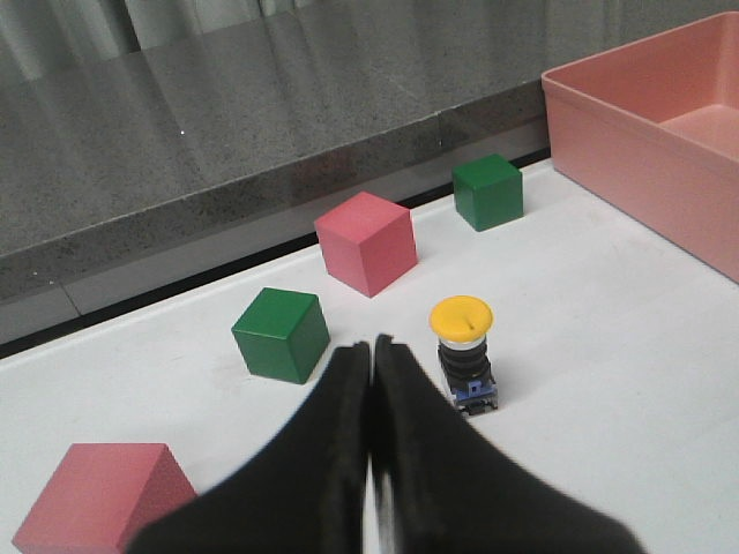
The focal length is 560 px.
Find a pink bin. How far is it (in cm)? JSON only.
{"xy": [676, 103], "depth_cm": 61.4}
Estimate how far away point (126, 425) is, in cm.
42.0
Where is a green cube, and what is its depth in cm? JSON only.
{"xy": [281, 334], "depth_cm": 39.5}
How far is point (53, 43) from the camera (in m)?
0.975
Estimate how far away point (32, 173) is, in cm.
60.4
